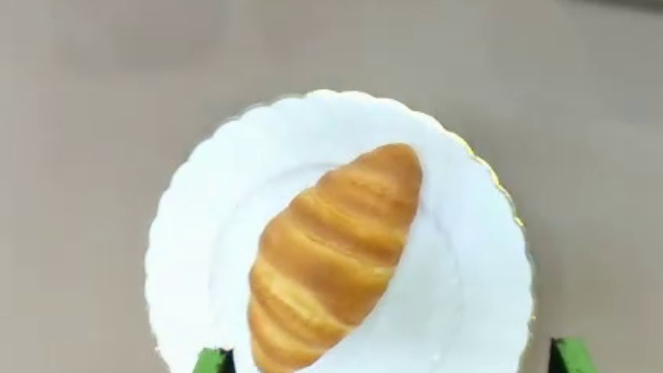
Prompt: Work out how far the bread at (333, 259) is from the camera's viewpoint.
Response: 0.27 m

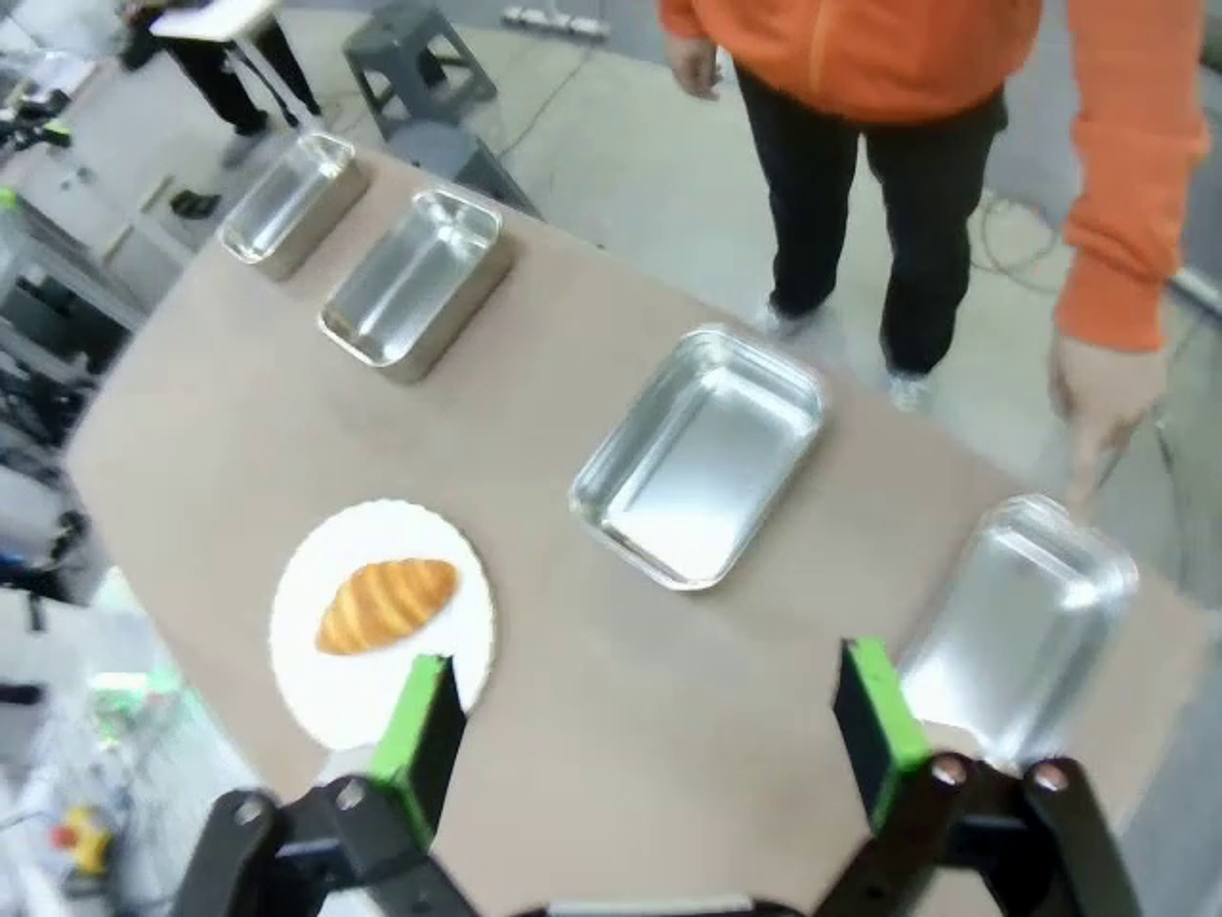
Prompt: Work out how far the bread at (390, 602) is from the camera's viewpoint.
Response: 0.52 m

